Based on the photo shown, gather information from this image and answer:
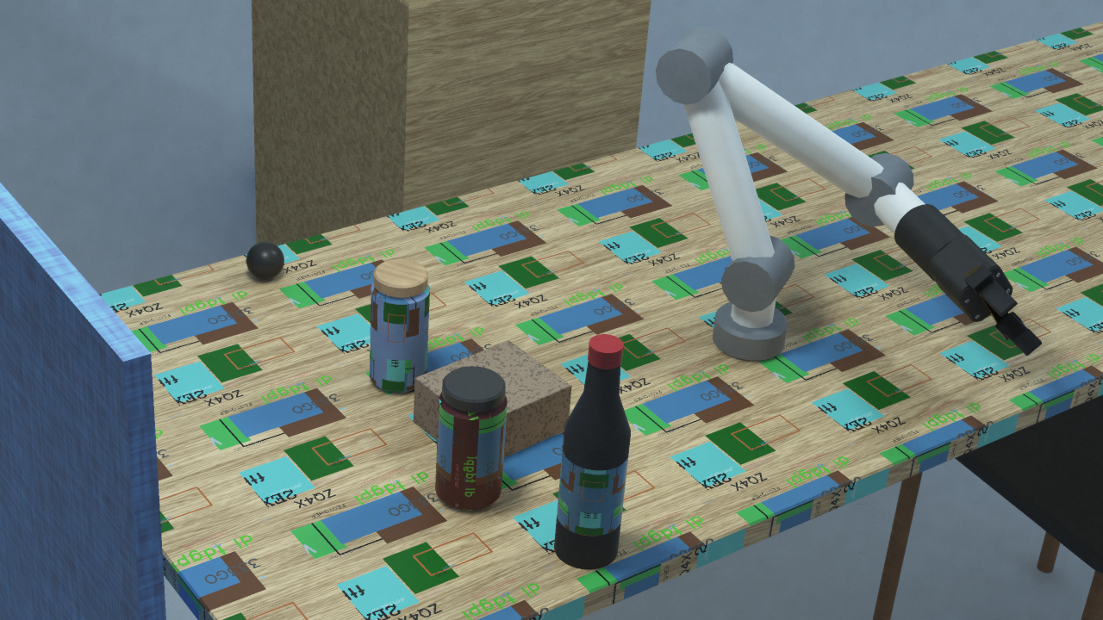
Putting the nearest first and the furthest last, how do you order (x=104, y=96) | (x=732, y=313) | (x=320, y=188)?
(x=732, y=313)
(x=320, y=188)
(x=104, y=96)

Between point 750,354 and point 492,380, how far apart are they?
1.290 ft

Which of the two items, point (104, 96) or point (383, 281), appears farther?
point (104, 96)

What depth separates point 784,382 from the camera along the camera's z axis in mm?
1998

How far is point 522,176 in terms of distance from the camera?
3.269 meters

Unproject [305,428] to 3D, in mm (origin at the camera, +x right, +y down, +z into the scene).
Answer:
(-248, 119, 1870)

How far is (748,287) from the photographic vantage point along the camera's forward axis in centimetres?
198.5

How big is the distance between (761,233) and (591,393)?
422 millimetres

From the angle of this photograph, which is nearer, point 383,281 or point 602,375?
point 602,375

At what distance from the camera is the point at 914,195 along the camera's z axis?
2.044 m

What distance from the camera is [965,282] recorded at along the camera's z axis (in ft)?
6.243

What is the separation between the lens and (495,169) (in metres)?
3.222

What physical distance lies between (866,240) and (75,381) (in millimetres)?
1190

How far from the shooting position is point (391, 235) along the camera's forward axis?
220.6 cm

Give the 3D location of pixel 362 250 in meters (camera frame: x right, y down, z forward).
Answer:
(-0.221, -0.070, 2.173)

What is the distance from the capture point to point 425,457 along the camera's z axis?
72.55 inches

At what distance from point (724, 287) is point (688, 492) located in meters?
0.273

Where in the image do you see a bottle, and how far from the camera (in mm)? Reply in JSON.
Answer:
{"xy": [594, 463], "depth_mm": 1650}
